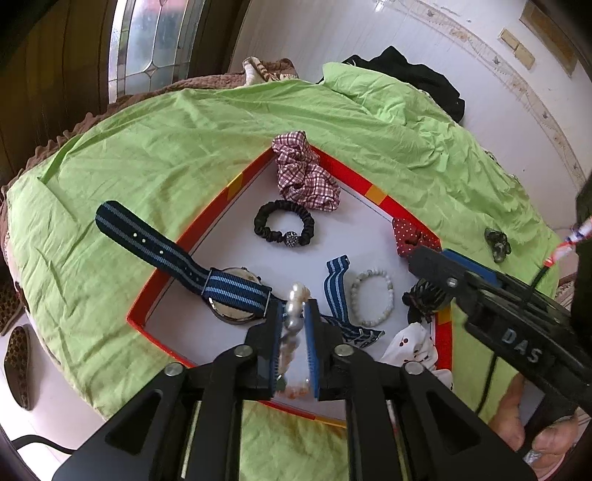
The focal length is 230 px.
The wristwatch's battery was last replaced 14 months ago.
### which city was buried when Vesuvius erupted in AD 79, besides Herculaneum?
Pompeii

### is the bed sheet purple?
No, the sheet is light green.

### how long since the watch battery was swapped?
14 months

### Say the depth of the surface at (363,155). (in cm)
Looking through the camera, the surface at (363,155) is about 40.1 cm away.

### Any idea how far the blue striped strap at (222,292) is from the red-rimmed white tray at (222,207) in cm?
The distance from the blue striped strap at (222,292) to the red-rimmed white tray at (222,207) is 7.7 cm.

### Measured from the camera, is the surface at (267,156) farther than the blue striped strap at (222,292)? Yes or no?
yes

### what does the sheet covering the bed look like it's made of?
It looks like woven fabric, probably cotton.

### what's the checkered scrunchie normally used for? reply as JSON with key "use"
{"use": "tying back hair"}

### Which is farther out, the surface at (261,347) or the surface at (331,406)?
Of the two, the surface at (261,347) and the surface at (331,406), the farther is the surface at (331,406).

